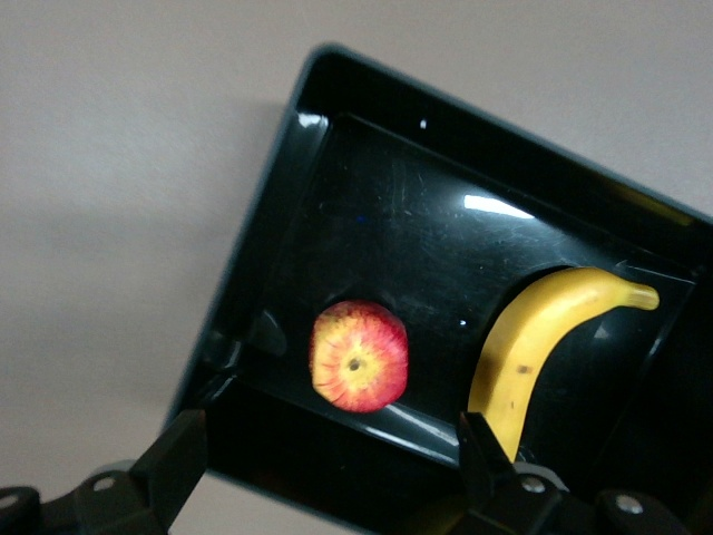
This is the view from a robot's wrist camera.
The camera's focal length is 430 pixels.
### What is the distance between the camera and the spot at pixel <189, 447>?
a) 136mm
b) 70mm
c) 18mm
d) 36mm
a) 136mm

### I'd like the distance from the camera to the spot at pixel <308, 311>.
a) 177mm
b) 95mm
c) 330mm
c) 330mm

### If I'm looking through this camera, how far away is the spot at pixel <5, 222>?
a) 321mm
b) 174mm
a) 321mm

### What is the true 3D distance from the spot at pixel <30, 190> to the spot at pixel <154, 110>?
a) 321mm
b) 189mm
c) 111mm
c) 111mm

